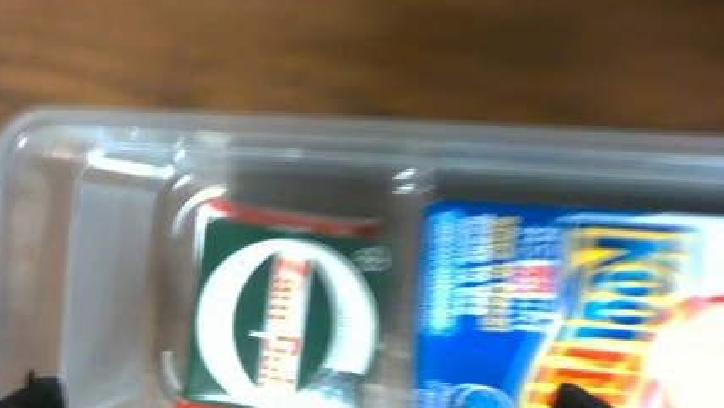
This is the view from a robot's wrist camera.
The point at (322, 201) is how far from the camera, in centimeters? About 24.2 centimeters.
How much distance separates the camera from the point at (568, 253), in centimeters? About 20.3 centimeters.
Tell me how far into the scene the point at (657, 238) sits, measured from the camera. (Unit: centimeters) About 20.1 centimeters.
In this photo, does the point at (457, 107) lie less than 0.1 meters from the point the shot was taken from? No.
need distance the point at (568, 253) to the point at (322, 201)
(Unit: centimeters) About 10.1 centimeters.
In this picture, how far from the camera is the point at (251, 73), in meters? About 0.248 meters.
